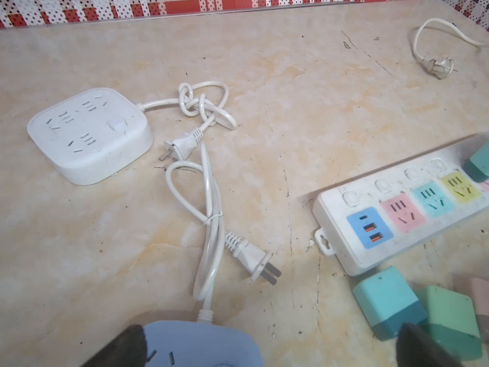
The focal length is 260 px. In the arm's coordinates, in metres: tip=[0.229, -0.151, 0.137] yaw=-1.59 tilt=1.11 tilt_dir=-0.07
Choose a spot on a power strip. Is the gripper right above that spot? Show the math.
Power strip: at (383, 212)
Spot straight below the gripper: (255, 365)
Error right in the picture ≈ 0.123 m
Error up in the picture ≈ 0.118 m
Picture right, in the arm's axes = (cos(yaw), sin(yaw)) = (cos(-1.59), sin(-1.59)) = (-0.019, -1.000)
Picture up, in the arm's axes = (-sin(yaw), cos(yaw)) = (1.000, -0.019)
Move = error right × picture right + error up × picture up = 0.123 × (-0.019, -1.000) + 0.118 × (1.000, -0.019) = (0.116, -0.125) m
Goal = tip + move = (0.229, -0.151) + (0.116, -0.125) = (0.345, -0.276) m
Distance to move = √(0.116² + (-0.125)²) = 0.171 m
Lined up (within 0.02 m)? 0.171 ≥ 0.02, so no
